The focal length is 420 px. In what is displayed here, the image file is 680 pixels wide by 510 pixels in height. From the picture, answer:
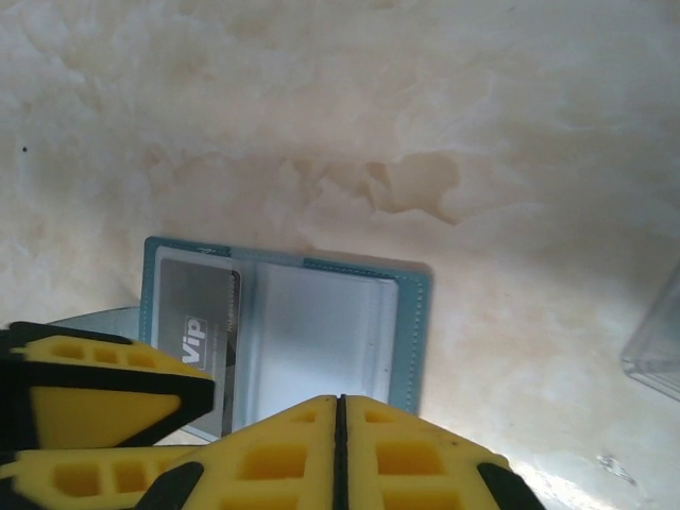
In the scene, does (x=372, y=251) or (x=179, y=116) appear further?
(x=179, y=116)

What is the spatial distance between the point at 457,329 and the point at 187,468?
0.13 meters

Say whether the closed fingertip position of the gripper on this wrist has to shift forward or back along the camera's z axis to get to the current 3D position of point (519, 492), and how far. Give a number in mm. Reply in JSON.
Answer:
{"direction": "back", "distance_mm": 37}

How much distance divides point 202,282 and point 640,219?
0.610 feet

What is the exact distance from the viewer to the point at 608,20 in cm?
14.3

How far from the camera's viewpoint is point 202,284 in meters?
0.21

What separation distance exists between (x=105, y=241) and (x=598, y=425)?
0.27 metres

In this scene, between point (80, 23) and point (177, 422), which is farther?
point (80, 23)

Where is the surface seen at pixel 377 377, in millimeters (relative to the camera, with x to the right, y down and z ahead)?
(16, 49, 174)

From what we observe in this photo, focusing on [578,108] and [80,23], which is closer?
[578,108]

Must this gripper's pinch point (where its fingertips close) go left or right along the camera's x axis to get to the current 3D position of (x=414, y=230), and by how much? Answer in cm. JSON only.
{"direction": "right", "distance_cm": 3.0}

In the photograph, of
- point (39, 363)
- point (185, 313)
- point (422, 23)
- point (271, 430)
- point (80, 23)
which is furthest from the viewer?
point (80, 23)

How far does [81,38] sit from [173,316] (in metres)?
0.18

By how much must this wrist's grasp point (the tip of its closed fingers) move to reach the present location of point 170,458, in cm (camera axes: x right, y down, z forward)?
(-4.6, 1.8, 1.7)

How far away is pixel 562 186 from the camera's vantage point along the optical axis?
0.15 metres

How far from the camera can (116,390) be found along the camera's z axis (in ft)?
0.46

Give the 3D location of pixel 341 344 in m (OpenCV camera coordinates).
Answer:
(0.001, 0.037, 0.179)

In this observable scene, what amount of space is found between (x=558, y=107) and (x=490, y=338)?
0.09 metres

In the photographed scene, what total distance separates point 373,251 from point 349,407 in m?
0.10

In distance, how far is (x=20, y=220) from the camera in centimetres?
28.4

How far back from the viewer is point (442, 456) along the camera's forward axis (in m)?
0.07

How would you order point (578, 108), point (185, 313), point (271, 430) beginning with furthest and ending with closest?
point (185, 313), point (578, 108), point (271, 430)

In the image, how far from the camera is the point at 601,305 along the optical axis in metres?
0.15

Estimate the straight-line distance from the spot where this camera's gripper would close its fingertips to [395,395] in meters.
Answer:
0.09

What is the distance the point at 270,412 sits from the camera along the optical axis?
19.7cm

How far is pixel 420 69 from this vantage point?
0.17m

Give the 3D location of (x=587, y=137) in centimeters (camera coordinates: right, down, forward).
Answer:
(8.7, -4.3, 14.7)
